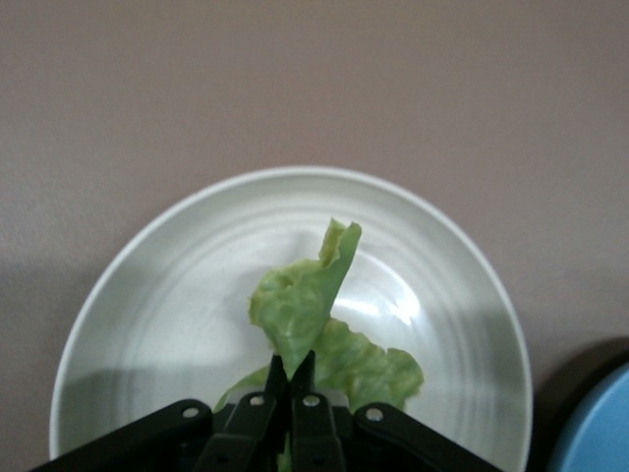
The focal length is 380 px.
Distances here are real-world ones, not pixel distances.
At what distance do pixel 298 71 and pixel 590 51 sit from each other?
0.18 m

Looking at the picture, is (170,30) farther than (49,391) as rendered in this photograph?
Yes

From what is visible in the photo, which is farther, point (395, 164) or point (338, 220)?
point (395, 164)

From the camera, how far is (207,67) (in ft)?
0.62

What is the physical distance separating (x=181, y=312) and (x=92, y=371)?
0.137 feet

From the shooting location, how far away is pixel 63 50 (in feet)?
0.59

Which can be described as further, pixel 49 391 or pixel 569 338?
pixel 569 338

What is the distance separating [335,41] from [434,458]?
0.641ft

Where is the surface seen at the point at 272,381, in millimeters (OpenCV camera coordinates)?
(-16, 49, 134)

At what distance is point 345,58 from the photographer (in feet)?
0.67

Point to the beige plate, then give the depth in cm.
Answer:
[148, 315], 16.5 cm

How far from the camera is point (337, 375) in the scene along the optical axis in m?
0.15

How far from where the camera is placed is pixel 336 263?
0.14 metres

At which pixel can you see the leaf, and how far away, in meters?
(310,306), 0.142 meters

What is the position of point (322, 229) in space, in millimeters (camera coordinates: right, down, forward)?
(2, -5, 179)

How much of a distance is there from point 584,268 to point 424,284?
0.10m

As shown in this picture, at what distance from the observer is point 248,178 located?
0.537 feet

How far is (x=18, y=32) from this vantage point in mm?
177

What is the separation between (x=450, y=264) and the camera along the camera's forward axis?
0.18 meters
